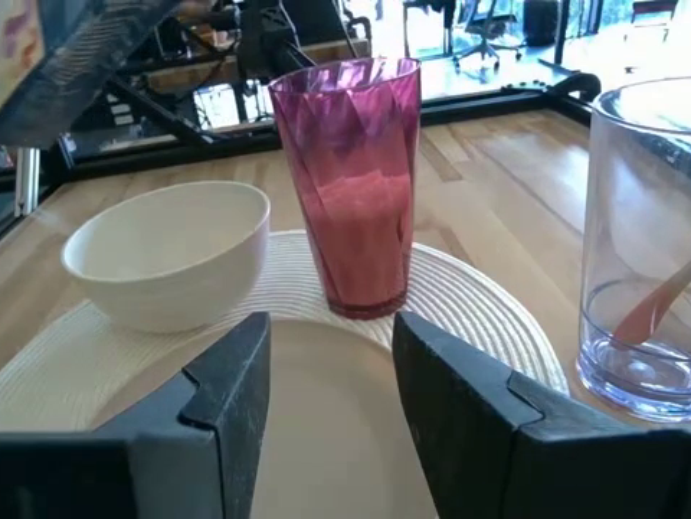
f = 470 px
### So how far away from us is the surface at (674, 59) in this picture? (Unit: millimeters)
2803 mm

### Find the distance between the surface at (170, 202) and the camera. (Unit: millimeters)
389 mm

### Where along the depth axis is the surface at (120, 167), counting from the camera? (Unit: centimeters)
68.0 cm

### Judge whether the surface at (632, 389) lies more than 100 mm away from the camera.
yes

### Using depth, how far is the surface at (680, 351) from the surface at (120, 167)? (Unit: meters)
0.695 m

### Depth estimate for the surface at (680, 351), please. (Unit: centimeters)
21.8 cm

